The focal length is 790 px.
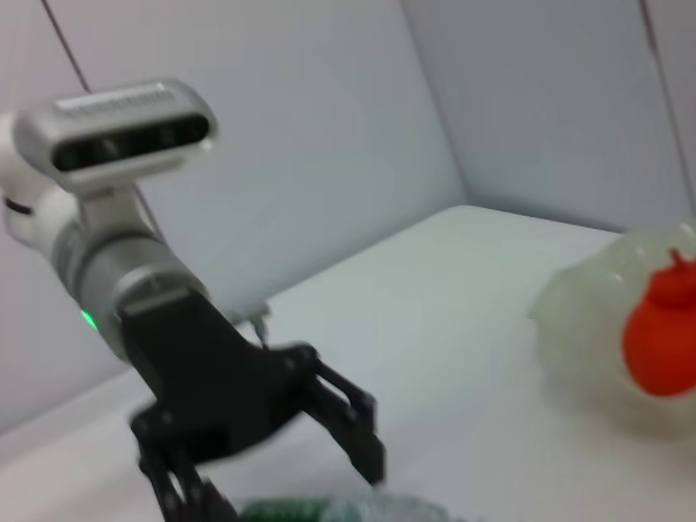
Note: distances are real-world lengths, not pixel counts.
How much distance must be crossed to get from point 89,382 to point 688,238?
63.0cm

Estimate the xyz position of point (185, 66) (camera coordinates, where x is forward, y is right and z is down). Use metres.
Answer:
(0.846, -0.172, -0.206)

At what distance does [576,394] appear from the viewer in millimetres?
515

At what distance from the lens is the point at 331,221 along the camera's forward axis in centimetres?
94.8

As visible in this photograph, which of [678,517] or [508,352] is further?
[508,352]

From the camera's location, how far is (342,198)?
37.26 inches

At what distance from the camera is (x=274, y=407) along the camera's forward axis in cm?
37.9

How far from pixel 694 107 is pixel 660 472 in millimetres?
281

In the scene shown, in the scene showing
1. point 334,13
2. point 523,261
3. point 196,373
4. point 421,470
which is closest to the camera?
point 196,373

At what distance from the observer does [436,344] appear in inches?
25.81

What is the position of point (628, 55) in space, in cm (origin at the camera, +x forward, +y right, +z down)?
(60.5, 21.5, -15.8)

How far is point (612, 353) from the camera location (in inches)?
20.36

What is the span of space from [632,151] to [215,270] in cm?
47.4

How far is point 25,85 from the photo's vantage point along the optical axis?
0.80m

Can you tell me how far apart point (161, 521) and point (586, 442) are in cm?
29.7

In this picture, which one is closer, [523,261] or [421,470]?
[421,470]

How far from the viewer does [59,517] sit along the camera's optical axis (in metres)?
0.62

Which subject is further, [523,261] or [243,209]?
[243,209]

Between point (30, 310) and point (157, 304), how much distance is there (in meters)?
0.50

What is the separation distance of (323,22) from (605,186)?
1.215ft

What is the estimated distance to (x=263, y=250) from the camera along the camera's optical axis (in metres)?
0.93

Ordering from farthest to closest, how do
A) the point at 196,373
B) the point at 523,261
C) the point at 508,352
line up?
the point at 523,261 → the point at 508,352 → the point at 196,373

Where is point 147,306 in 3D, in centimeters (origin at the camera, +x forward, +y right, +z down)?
(40.1, -10.0, 2.3)
